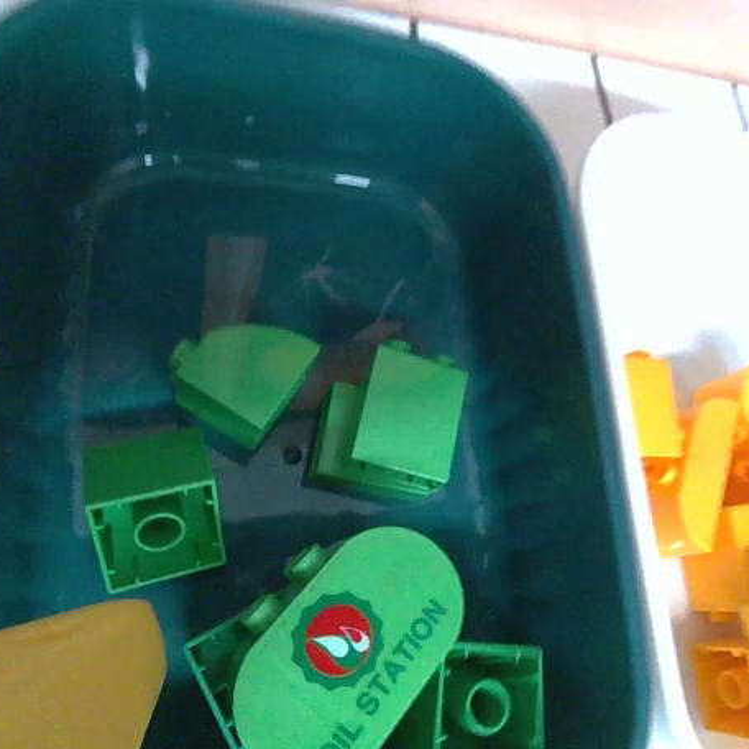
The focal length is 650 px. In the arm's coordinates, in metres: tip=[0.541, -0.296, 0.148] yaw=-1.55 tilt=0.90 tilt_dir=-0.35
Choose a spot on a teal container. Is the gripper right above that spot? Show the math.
Teal container: pixel (378, 189)
Where the gripper would land: (353, 636)
Error right in the picture ≈ 0.009 m
Error up in the picture ≈ 0.162 m
Picture right, in the arm's axes = (cos(yaw), sin(yaw)) = (cos(-1.55), sin(-1.55)) = (0.021, -1.000)
Picture up, in the arm's axes = (-sin(yaw), cos(yaw)) = (1.000, 0.021)
Move = error right * picture right + error up * picture up = 0.009 * (0.021, -1.000) + 0.162 * (1.000, 0.021) = (0.162, -0.006) m
Goal = tip + move = (0.541, -0.296) + (0.162, -0.006) = (0.703, -0.302) m
Distance to move = sqrt(0.162^2 + (-0.006)^2) = 0.162 m
Lined up (within 0.02 m)? 0.162 >= 0.02, so no
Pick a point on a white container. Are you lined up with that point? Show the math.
White container: pixel (739, 253)
Where the gripper would land: (353, 636)
Error right in the picture ≈ 0.187 m
Error up in the picture ≈ 0.174 m
Picture right, in the arm's axes = (cos(yaw), sin(yaw)) = (cos(-1.55), sin(-1.55)) = (0.021, -1.000)
Picture up, in the arm's axes = (-sin(yaw), cos(yaw)) = (1.000, 0.021)
Move = error right * picture right + error up * picture up = 0.187 * (0.021, -1.000) + 0.174 * (1.000, 0.021) = (0.178, -0.183) m
Goal = tip + move = (0.541, -0.296) + (0.178, -0.183) = (0.719, -0.479) m
Distance to move = sqrt(0.178^2 + (-0.183)^2) = 0.255 m
Lined up (within 0.02 m)? 0.255 >= 0.02, so no
